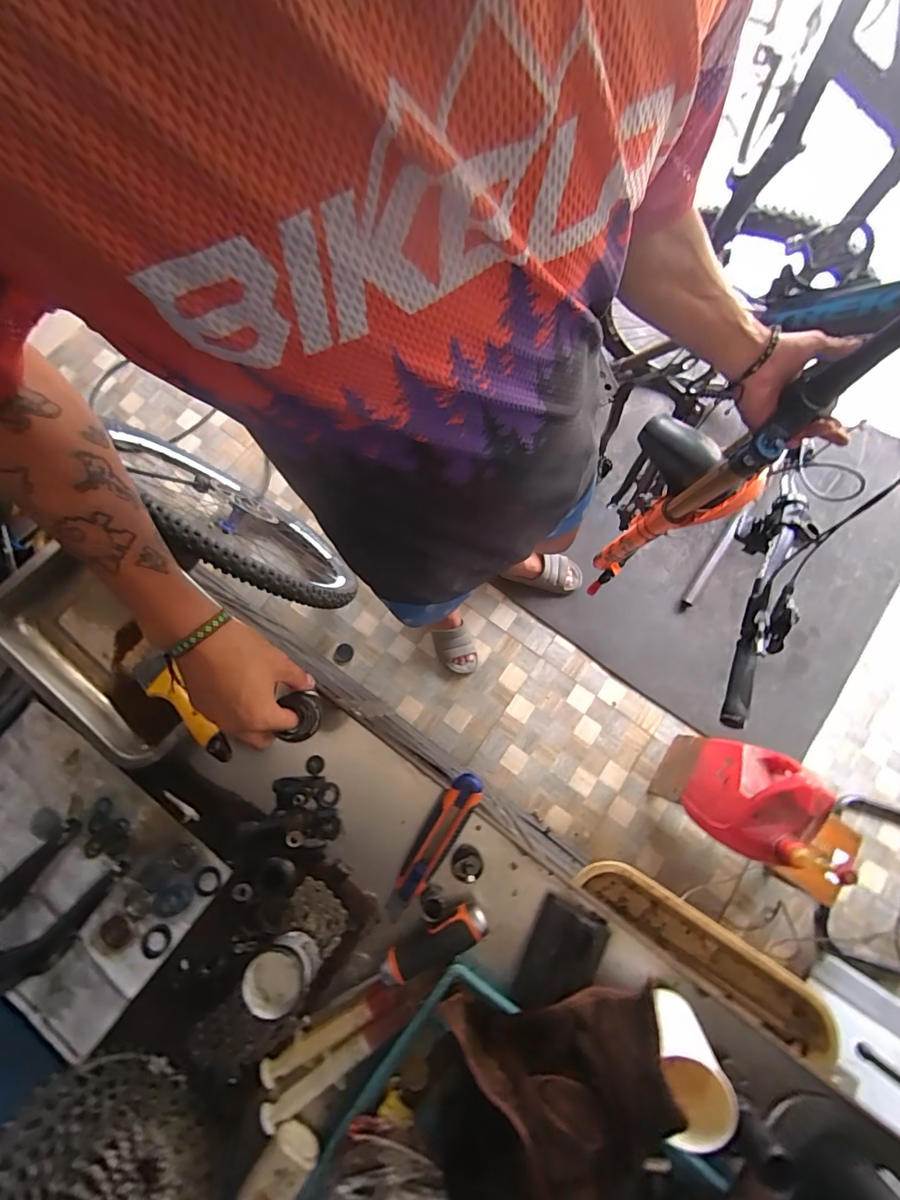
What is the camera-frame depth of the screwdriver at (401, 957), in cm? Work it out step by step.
Opposite edges: (327, 1011), (470, 900)
Physical size across the line of sight ≈ 18.4 cm
Size in the image = √((470 − 327)² + (1011 − 900)²) = 181 px
Focal length ≈ 460 px
Depth = focal length × physical size / size in the image = 460 × 18.4 / 181 = 46.8 cm
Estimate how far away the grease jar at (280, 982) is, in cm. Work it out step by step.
Opposite edges: (311, 936), (250, 1015)
Physical size across the line of sight ≈ 9.6 cm
Size in the image = √((311 − 250)² + (1015 − 936)²) = 100 px
Depth = focal length × physical size / size in the image = 460 × 9.6 / 100 = 44.2 cm
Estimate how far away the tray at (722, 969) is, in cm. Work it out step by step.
Opposite edges: (589, 864), (838, 1057)
Physical size across the line of sight ≈ 39.9 cm
Size in the image = √((838 − 589)² + (1057 − 864)²) = 315 px
Depth = focal length × physical size / size in the image = 460 × 39.9 / 315 = 58.3 cm
